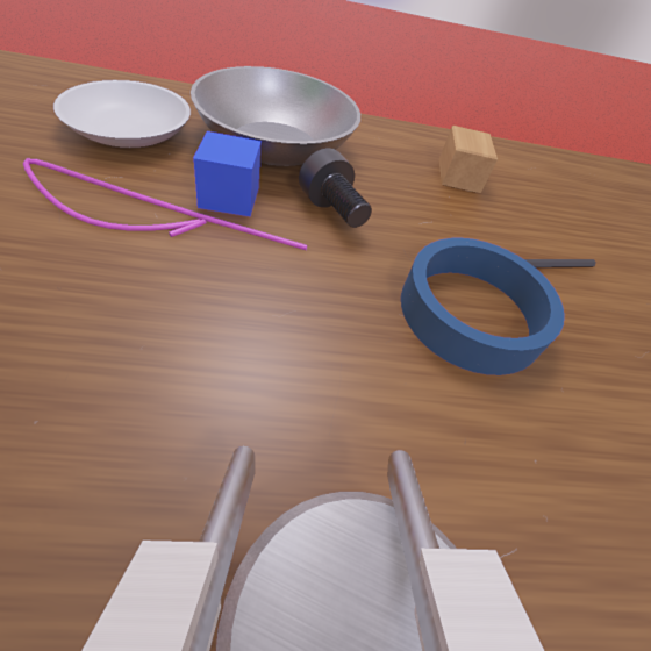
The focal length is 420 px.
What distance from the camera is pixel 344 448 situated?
194mm

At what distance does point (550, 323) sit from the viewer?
23.6cm

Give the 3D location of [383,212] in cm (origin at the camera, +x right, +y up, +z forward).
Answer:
(4.5, 8.8, 32.3)

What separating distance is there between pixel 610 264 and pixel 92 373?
36.7 centimetres

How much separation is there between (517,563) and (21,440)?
0.695ft

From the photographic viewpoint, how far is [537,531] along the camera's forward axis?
18.3 centimetres

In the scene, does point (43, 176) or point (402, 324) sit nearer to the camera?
point (402, 324)

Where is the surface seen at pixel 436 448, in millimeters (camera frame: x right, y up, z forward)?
(54, -59, 201)

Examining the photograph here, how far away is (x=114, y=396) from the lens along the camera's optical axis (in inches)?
7.53

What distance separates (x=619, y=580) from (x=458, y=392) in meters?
0.101

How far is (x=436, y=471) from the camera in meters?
0.194

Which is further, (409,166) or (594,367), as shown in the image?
(409,166)

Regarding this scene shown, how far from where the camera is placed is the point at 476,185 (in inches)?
14.16

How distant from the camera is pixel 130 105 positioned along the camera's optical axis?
0.352 m

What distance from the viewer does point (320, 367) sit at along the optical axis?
0.220 meters

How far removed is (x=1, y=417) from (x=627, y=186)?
1.774 feet

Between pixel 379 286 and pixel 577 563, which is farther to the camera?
pixel 379 286
